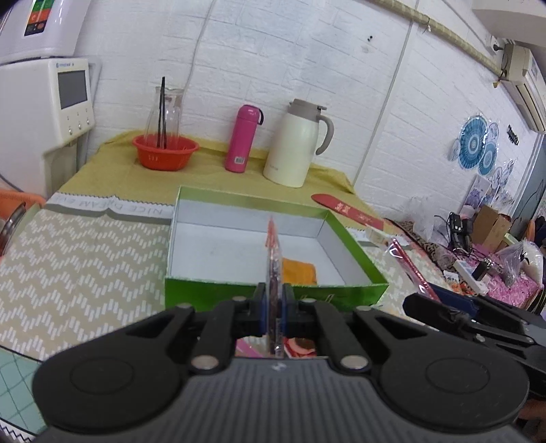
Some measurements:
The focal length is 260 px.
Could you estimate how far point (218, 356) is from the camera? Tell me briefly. 6.1 centimetres from the camera.
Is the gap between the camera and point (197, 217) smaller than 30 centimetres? No.
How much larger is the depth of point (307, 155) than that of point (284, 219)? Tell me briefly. Close to 25.6 centimetres.
